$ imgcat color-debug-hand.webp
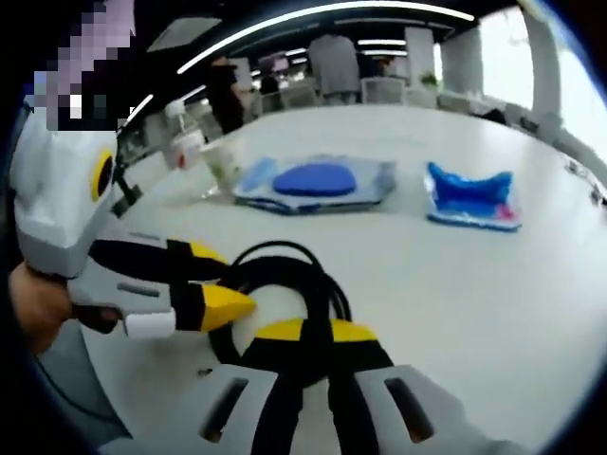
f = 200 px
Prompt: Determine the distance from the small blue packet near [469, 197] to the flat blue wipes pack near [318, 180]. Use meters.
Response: 0.188 m

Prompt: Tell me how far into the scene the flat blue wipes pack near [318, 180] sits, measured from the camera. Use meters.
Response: 0.248 m

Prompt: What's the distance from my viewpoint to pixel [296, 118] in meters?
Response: 0.692 m

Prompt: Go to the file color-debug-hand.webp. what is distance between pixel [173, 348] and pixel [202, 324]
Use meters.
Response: 0.075 m

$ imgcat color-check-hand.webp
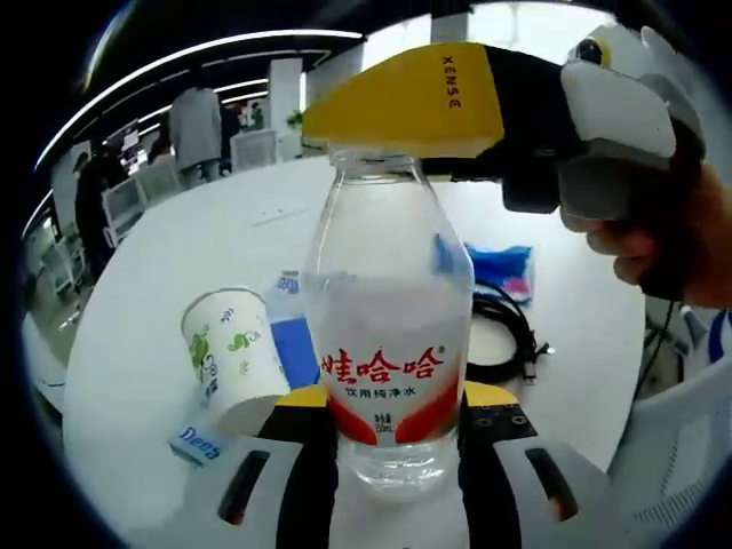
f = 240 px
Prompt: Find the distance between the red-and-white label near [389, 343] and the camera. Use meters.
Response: 0.066 m

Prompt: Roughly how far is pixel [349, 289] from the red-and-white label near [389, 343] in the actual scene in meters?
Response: 0.019 m

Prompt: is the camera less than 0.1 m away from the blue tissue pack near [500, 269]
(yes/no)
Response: no

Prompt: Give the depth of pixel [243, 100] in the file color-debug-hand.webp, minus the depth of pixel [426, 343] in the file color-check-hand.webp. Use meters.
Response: 1.993 m

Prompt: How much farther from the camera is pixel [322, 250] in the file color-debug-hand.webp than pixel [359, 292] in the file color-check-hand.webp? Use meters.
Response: 0.113 m

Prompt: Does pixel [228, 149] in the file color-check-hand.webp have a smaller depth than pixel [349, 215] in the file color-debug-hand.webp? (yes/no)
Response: no

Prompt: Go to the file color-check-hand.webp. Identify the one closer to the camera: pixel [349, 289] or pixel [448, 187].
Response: pixel [349, 289]

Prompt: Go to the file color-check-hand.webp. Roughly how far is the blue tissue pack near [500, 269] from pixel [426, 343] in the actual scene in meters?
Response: 0.245 m

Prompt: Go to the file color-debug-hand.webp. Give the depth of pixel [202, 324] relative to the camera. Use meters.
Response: 0.095 m

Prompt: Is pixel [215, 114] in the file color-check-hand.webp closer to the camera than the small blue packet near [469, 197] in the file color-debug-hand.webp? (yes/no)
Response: no

